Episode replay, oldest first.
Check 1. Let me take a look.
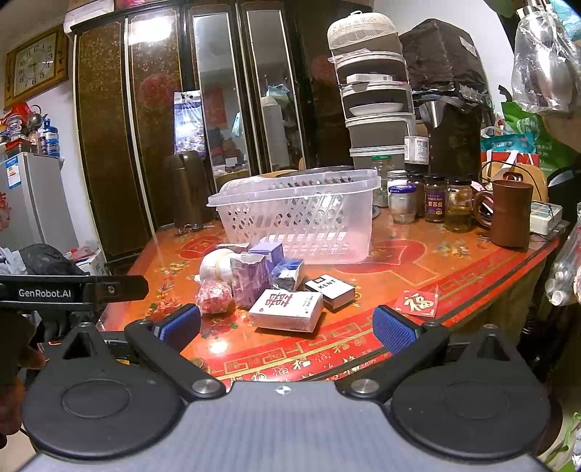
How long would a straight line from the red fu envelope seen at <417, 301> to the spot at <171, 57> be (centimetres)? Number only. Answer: 156.1
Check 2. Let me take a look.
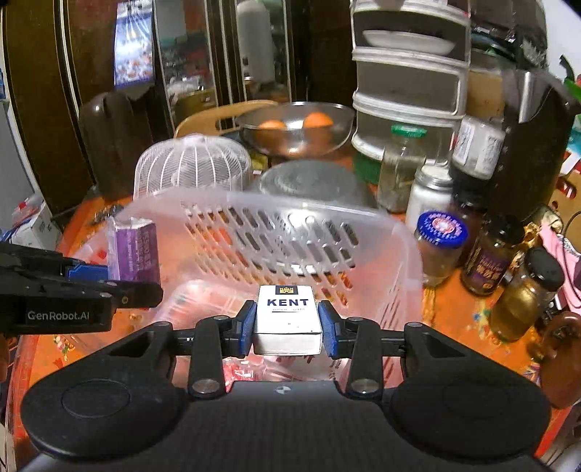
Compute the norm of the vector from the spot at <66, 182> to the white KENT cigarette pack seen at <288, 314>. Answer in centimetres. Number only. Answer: 130.2
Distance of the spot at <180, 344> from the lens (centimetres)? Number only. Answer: 8.5
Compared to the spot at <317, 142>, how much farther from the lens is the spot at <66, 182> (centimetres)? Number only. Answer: 29.9
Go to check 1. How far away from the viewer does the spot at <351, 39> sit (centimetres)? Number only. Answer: 64.2
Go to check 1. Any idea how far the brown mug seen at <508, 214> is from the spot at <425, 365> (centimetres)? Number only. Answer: 45.2
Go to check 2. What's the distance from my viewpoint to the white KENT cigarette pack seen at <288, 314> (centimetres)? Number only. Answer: 12.3
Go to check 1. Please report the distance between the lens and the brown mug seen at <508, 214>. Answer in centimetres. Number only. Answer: 35.0
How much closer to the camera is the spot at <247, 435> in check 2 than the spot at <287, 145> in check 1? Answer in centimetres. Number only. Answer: 146.7
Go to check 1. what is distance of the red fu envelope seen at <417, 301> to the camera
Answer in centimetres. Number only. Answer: 29.8
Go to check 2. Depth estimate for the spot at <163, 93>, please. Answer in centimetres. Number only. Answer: 86.6
